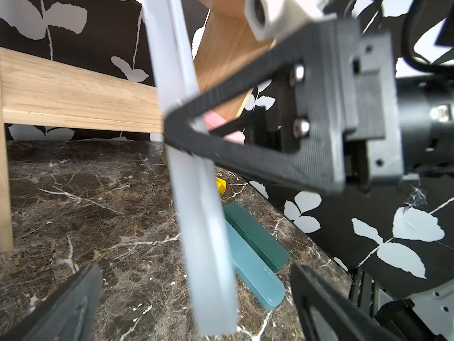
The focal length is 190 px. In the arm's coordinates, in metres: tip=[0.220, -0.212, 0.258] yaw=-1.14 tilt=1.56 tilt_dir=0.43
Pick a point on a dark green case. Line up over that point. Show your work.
Dark green case: at (266, 246)
Spot straight below the gripper: (193, 283)
Offset right in the image ~ 0.275 m
Offset up in the image ~ 0.278 m
Image right, in the arm's axes = (cos(yaw), sin(yaw)) = (cos(-1.14), sin(-1.14)) = (0.418, -0.909)
Image up, in the arm's axes = (-sin(yaw), cos(yaw)) = (0.909, 0.418)
Move = offset right * image right + offset up * image up = 0.275 * (0.418, -0.909) + 0.278 * (0.909, 0.418) = (0.368, -0.134) m
New position = tip + move = (0.220, -0.212) + (0.368, -0.134) = (0.588, -0.346) m
Distance to move = sqrt(0.368**2 + (-0.134)**2) = 0.392 m
Lined up to begin with (within 0.02 m)? 0.392 >= 0.02, so no
